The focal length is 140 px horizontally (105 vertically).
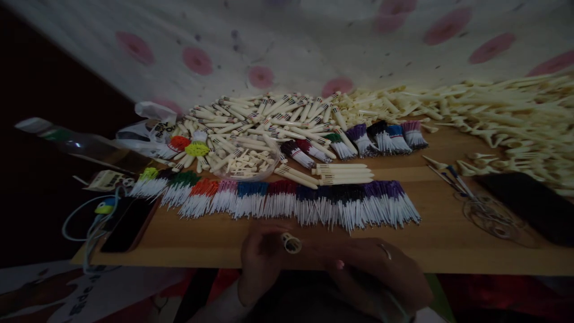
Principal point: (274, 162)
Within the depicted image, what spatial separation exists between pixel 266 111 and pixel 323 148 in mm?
230

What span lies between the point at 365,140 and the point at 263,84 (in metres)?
0.377

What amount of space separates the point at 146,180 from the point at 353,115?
2.187 feet

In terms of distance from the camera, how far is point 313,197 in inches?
12.46

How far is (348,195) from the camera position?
0.985ft

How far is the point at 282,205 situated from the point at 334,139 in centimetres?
26.2

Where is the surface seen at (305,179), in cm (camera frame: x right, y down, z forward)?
(7.4, 5.5, 33.6)

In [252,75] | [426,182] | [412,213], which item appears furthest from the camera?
[252,75]

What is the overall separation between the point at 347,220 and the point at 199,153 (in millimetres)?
423

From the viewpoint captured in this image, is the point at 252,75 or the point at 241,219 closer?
the point at 241,219

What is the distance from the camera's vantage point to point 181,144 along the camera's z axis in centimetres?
43.4

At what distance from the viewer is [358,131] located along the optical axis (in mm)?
367

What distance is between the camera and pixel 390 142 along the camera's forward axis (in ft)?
1.126

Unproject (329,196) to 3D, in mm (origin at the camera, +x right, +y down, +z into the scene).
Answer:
(122, 101, 312)

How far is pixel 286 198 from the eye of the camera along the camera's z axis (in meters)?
0.322

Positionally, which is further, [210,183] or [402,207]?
[210,183]

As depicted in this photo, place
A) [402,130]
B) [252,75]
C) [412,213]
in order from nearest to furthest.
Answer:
[412,213], [402,130], [252,75]

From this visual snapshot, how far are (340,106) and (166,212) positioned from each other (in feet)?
2.131

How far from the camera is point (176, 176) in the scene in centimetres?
41.1

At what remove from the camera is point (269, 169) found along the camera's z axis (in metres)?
0.368

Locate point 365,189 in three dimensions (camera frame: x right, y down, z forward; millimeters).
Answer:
(200, 80, 309)

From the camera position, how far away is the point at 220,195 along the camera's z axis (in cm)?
35.2
